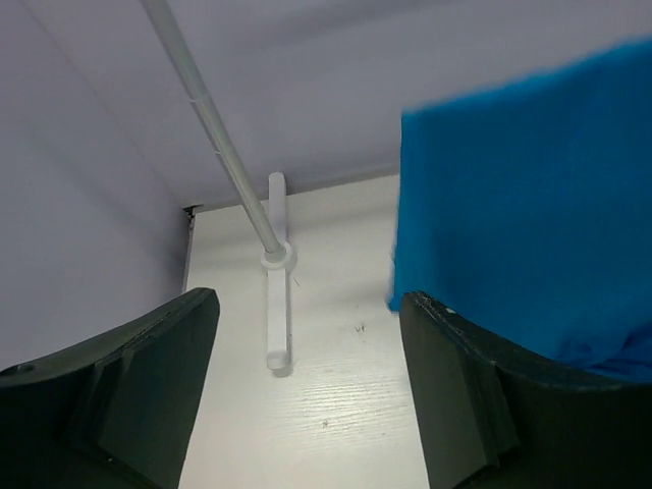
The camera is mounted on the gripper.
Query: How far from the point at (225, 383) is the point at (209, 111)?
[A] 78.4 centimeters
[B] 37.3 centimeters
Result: [B] 37.3 centimeters
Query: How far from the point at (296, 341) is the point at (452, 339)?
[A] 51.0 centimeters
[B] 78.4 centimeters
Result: [A] 51.0 centimeters
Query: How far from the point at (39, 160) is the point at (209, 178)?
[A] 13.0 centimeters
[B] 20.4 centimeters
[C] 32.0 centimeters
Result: [C] 32.0 centimeters
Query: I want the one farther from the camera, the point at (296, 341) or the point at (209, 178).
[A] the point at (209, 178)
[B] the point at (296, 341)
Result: [A] the point at (209, 178)
